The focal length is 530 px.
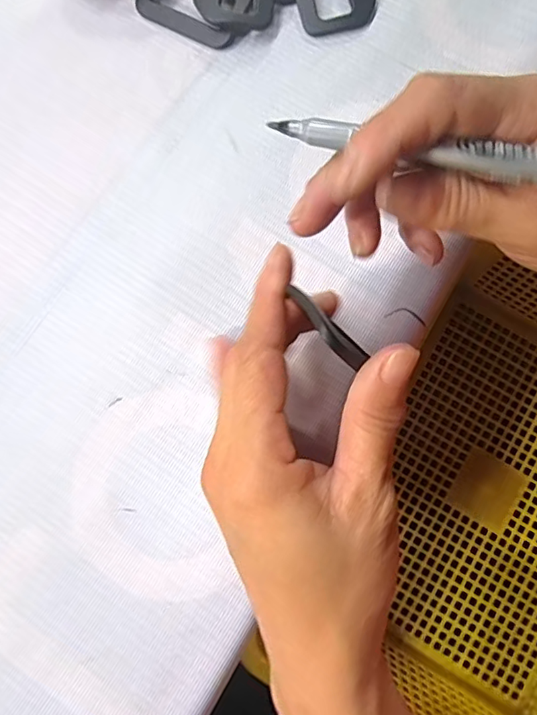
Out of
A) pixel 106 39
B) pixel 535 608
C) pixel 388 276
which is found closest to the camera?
pixel 388 276

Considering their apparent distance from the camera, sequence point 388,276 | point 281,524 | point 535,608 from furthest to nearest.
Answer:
point 535,608 > point 388,276 > point 281,524

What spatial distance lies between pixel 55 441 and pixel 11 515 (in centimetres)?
3.7

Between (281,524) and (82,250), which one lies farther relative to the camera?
(82,250)

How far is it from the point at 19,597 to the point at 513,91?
0.907ft

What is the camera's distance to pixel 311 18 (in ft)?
0.89

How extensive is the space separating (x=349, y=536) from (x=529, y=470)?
0.28 m

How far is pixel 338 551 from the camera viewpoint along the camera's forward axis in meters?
0.17

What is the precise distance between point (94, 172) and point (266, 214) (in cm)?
9.0

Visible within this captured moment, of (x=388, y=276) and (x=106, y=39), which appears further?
(x=106, y=39)

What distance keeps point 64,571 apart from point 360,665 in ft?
0.45

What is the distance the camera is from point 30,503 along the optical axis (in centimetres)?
25.2

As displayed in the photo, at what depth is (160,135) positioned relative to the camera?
27.1 centimetres

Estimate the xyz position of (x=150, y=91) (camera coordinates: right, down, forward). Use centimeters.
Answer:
(-6.2, -14.1, 27.6)

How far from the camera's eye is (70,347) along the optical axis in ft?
0.85

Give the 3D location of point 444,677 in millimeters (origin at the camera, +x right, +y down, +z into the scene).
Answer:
(121, 216, 371)

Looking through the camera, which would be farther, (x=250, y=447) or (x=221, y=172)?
(x=221, y=172)

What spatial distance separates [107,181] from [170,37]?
0.293ft

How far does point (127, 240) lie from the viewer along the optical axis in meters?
0.26

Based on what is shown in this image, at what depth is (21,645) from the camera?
0.24 metres

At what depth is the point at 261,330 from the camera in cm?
18.1

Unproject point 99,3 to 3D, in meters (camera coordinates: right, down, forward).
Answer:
(-0.092, -0.195, 0.286)

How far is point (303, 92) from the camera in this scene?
0.882 ft
